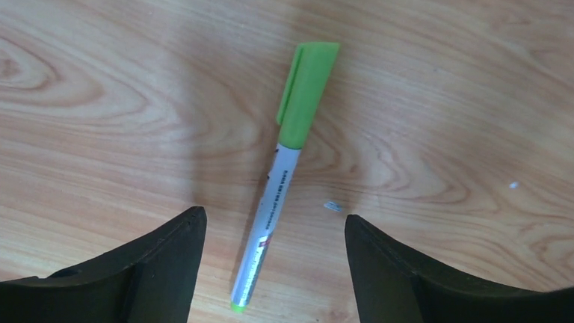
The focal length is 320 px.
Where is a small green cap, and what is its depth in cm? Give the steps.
Location: (315, 57)
Edges: (285, 146), (320, 42)
Size in the image = sqrt((320 - 285)^2 + (146 - 42)^2) = 110 px
True size ≈ 4.0 cm
Depth = focal length * true size / size in the image = 320 * 4.0 / 110 = 11.6 cm
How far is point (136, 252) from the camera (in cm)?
8.9
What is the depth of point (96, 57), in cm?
12.5
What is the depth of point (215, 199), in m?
0.153
